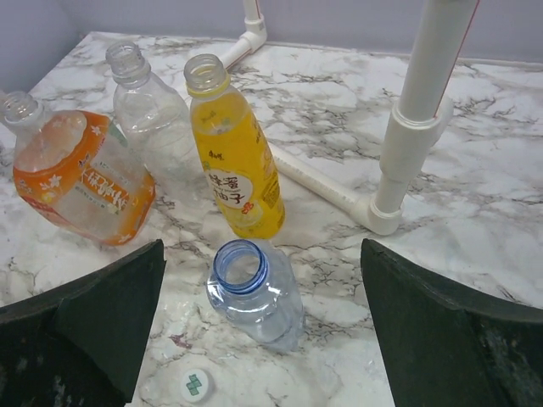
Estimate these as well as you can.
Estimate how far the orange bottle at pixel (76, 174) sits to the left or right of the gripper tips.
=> 18.4 centimetres to the left to line up with the orange bottle at pixel (76, 174).
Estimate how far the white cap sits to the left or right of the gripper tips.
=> 6.6 centimetres to the left to line up with the white cap.
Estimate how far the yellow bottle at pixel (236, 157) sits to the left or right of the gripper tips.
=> 2.4 centimetres to the left to line up with the yellow bottle at pixel (236, 157).
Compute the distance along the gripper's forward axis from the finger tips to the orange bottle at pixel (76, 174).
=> Roughly 14.9 centimetres ahead of the tips.
